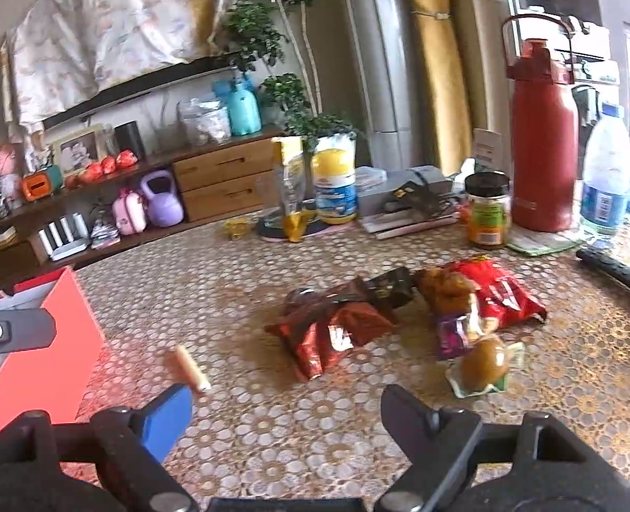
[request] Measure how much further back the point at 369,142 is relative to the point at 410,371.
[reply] 1464 millimetres.
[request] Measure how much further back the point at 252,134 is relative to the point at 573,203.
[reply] 1198 millimetres.
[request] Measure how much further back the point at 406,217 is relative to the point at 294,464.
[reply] 325 millimetres.
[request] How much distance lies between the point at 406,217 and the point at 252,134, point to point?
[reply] 1263 millimetres.
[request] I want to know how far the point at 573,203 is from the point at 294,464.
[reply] 498 millimetres.
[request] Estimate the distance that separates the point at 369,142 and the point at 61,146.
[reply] 1582 millimetres.
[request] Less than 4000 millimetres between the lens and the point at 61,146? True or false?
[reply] True.
